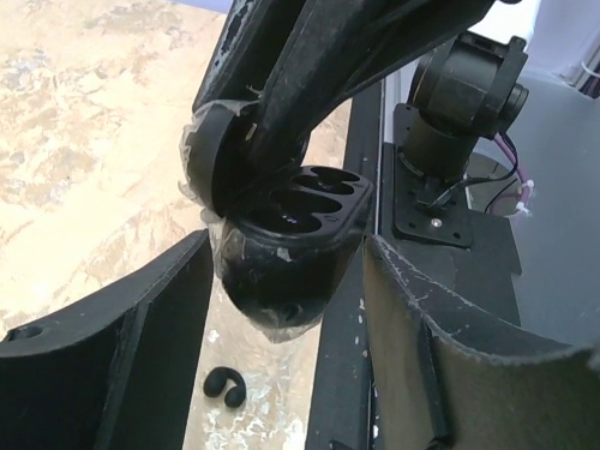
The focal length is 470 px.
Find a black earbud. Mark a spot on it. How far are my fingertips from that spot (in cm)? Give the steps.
Where the fingertips would meet: pixel (286, 247), depth ≈ 14.8 cm
Black earbud: pixel (215, 382), depth ≈ 28.4 cm
Ahead = object depth − fingertip depth = 28.4 − 14.8 = 13.6 cm
Right of the fingertips ≈ -5.1 cm
Down from the fingertips ≈ 10.5 cm
Distance = √(ahead² + right² + down²) = √(13.6² + (-5.1)² + 10.5²) = 17.9 cm
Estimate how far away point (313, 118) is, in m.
0.109
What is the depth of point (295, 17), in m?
0.094
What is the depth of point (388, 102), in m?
0.565
